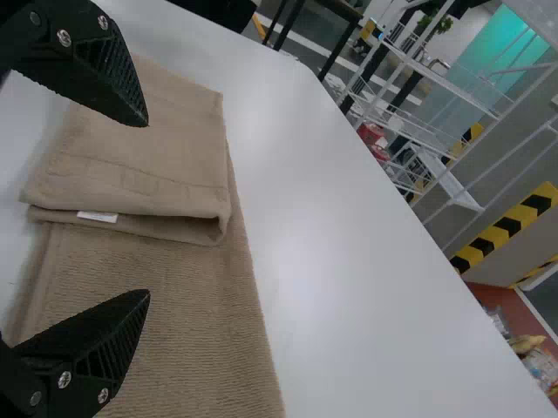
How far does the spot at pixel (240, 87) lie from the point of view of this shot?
~63.9 cm

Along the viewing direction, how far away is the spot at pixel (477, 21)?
~776.5 cm

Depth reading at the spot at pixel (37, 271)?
~22.6 cm

